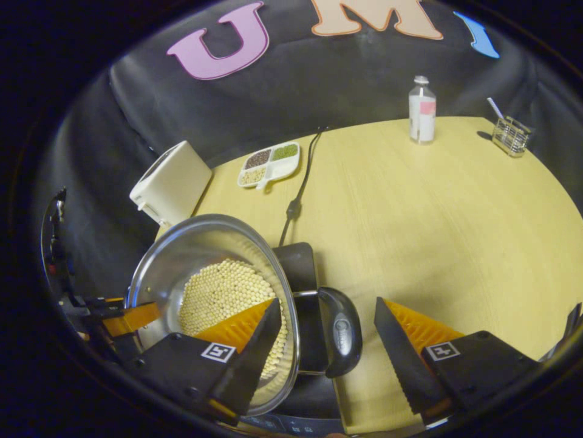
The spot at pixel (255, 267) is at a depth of 228 millimetres.
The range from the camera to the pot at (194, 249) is 248 millimetres.
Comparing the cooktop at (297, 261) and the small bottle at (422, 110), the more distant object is the small bottle.
